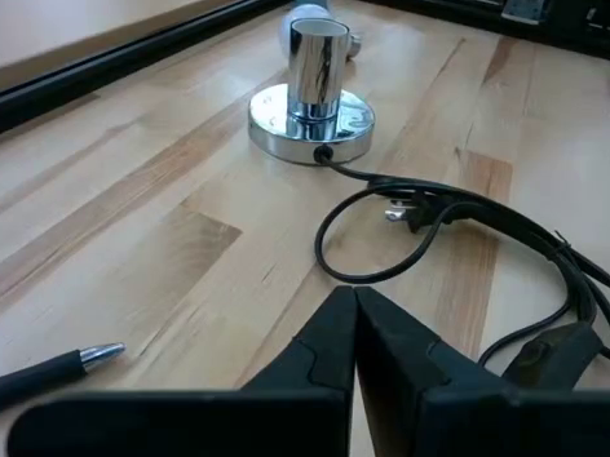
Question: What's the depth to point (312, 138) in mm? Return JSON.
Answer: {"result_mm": 291}

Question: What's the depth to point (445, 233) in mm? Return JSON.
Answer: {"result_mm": 257}

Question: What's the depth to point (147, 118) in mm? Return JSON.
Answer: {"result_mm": 327}

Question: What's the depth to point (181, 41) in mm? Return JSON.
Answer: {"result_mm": 429}

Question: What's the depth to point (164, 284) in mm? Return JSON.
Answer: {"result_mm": 211}

